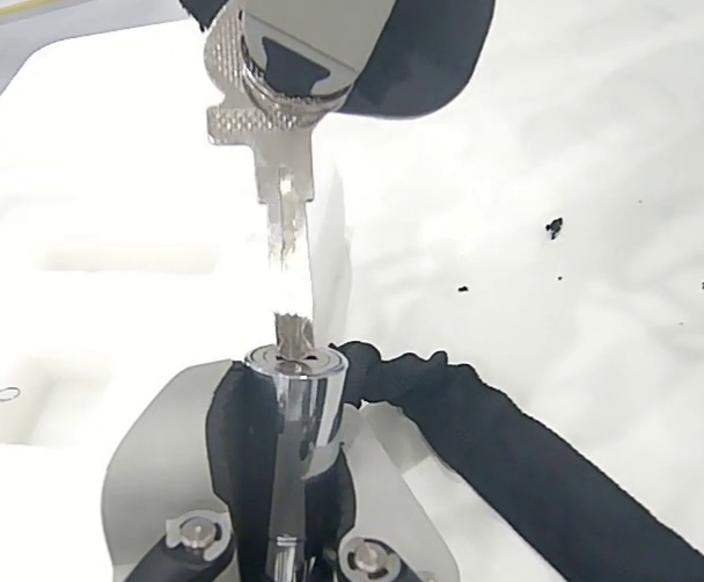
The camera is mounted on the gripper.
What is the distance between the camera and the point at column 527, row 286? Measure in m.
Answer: Estimated at 0.281 metres.
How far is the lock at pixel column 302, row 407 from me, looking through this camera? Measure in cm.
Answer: I'd say 9.7 centimetres.
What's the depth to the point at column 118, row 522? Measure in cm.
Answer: Approximately 8.3 centimetres.
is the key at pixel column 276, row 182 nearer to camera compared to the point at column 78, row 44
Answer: Yes
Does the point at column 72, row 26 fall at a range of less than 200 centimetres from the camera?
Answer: No
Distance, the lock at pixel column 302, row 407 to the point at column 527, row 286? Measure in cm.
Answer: That's roughly 20.7 centimetres.
